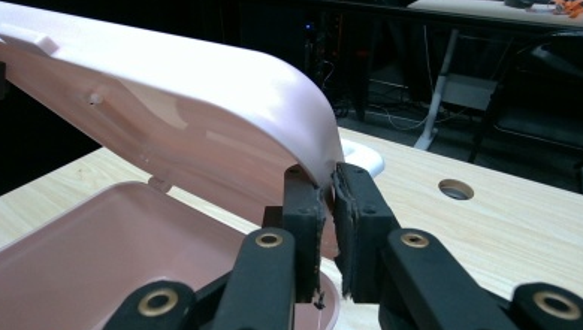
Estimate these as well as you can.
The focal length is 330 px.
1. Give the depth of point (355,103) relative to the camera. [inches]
75.6 inches
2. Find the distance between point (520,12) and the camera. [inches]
40.1 inches
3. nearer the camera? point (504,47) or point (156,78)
Point (156,78)
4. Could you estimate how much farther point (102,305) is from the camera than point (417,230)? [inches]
9.1 inches
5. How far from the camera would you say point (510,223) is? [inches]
16.5 inches
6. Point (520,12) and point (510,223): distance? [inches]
36.6 inches
